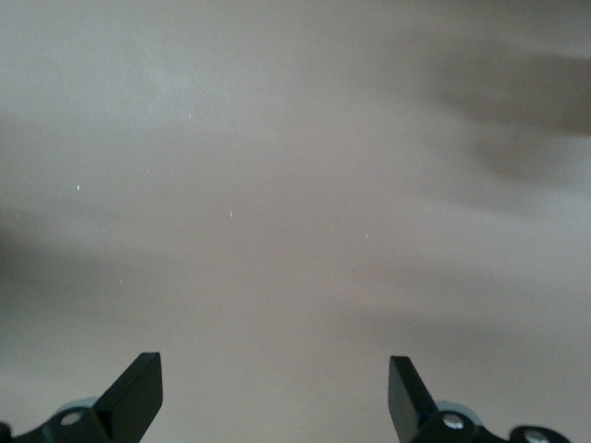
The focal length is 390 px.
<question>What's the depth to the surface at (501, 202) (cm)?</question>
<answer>51.7</answer>
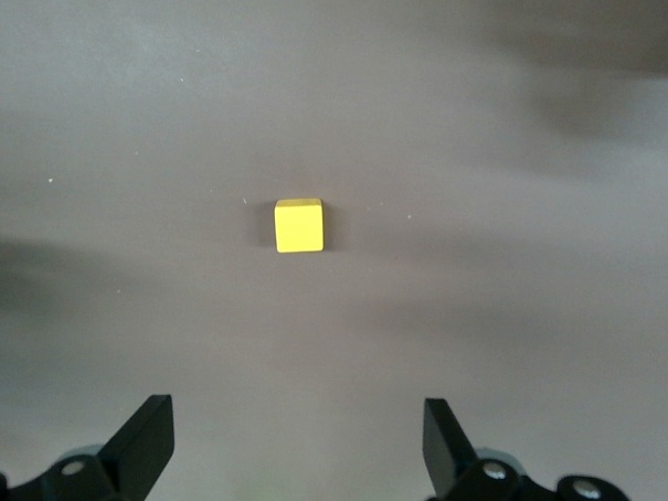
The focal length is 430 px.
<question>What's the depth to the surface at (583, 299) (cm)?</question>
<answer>53.4</answer>
